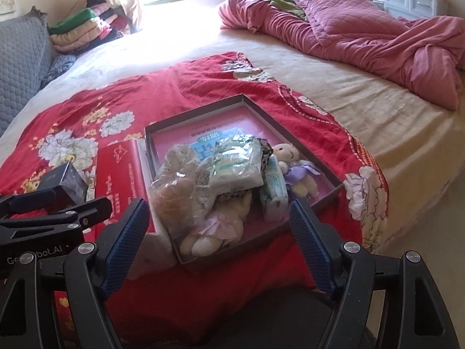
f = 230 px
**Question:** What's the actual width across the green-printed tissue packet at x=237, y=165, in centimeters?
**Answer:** 5.5 cm

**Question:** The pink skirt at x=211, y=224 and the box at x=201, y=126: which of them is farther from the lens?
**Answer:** the box

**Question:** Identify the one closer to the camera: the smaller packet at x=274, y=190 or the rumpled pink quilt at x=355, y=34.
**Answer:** the smaller packet

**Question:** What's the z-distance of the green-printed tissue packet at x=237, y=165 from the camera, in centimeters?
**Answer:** 24.6 cm

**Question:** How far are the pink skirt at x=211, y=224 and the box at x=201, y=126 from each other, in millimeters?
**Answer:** 259 mm

